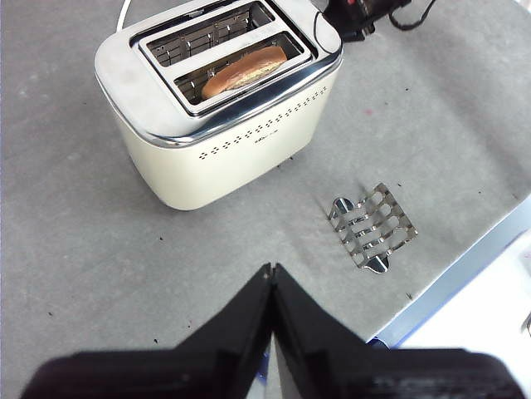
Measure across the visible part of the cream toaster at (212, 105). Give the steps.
Physical size ≈ 24.3 cm
Opposite edges: (110, 105), (324, 105)
Size in pixels = 324 - 110 = 214 px
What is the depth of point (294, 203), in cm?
52.9
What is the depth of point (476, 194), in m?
0.57
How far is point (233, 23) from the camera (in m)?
0.43
